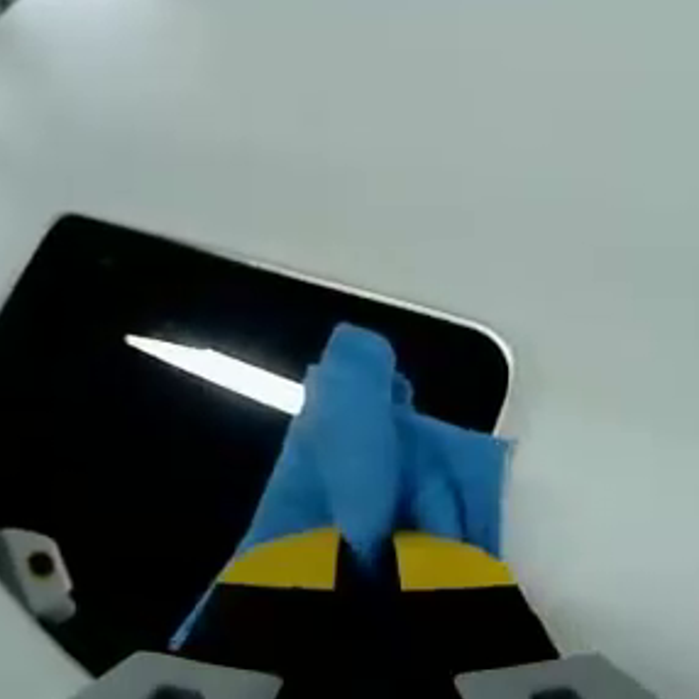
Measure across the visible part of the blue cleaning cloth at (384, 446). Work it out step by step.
Physical size: about 5.3 cm
Opposite edges: (286, 439), (505, 456)
Size in the image = sqrt((505 - 286)^2 + (456 - 439)^2) = 220 px
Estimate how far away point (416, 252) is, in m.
0.174
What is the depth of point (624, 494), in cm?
12.0
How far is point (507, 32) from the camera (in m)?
0.217
